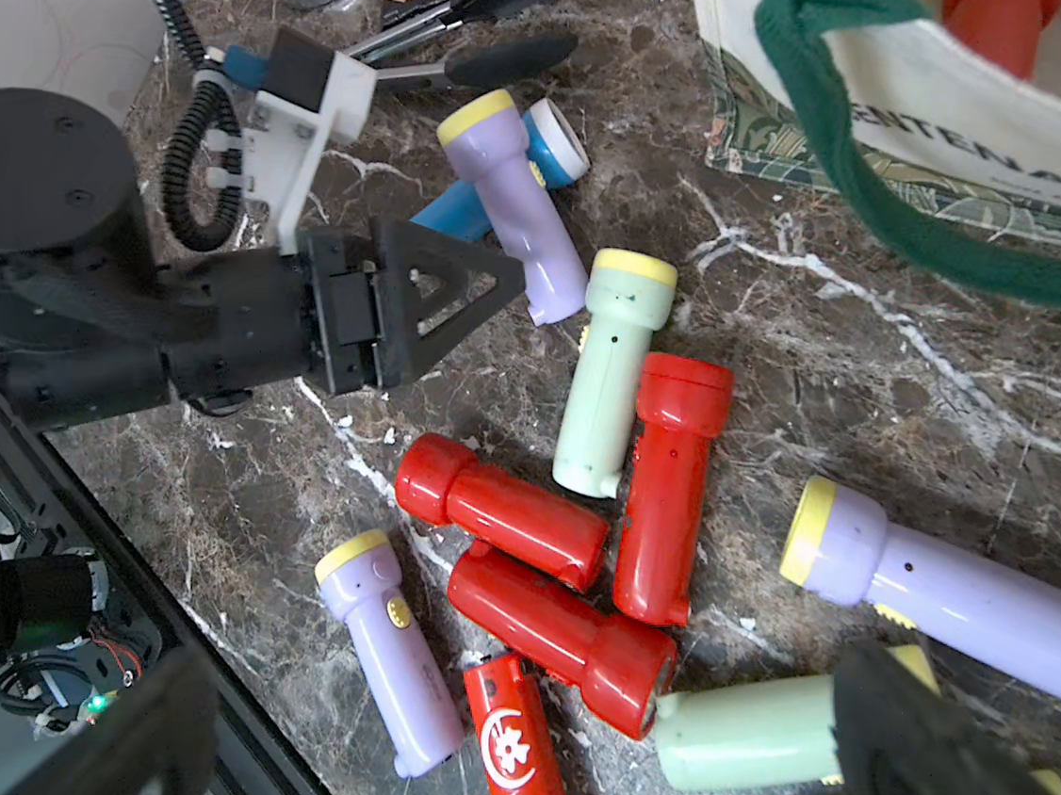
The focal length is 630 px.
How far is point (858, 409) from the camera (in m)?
0.31
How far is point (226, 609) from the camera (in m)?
0.45
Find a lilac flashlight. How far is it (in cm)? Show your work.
Position in the image: (358, 573)
Edges: (362, 667), (424, 640)
Size in pixels = sqrt((424 - 362)**2 + (667 - 640)**2) = 68 px
Real size ~ 3.7 cm
Distance = focal length * real size / size in pixels = 630 * 3.7 / 68 = 34.3 cm
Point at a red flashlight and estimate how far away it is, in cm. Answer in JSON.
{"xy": [685, 392], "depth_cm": 30.5}
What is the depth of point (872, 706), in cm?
8.4
